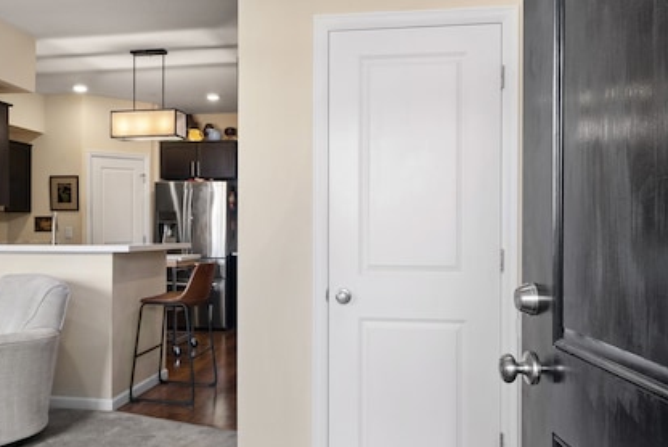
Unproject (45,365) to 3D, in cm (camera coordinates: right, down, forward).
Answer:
(-156, 77, 302)

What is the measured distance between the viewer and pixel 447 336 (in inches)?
89.6

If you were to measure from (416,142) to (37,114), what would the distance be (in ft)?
18.6

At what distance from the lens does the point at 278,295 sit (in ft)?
7.81

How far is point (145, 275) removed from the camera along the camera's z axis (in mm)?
4235

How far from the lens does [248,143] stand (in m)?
2.41

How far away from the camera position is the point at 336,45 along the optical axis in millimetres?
2364

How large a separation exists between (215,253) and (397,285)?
4937 millimetres

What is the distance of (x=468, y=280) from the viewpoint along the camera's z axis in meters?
2.27

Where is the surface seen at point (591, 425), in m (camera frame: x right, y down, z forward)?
(0.32, 0.25, 0.70)

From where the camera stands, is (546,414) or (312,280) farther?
(312,280)

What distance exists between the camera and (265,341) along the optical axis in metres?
2.38

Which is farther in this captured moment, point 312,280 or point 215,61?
point 215,61

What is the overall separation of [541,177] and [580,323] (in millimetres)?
261

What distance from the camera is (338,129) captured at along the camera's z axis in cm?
235

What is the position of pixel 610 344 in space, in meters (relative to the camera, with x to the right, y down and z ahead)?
(0.32, 0.14, 0.66)

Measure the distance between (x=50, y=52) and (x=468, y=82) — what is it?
4.15 meters

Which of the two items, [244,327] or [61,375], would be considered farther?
[61,375]

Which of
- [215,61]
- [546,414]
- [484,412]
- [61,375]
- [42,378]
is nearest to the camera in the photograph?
[546,414]

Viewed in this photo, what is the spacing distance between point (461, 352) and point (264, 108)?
4.22ft

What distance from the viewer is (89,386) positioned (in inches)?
146

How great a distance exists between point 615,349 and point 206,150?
22.5 feet

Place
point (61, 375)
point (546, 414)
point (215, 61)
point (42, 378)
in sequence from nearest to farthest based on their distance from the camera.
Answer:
point (546, 414) < point (42, 378) < point (61, 375) < point (215, 61)
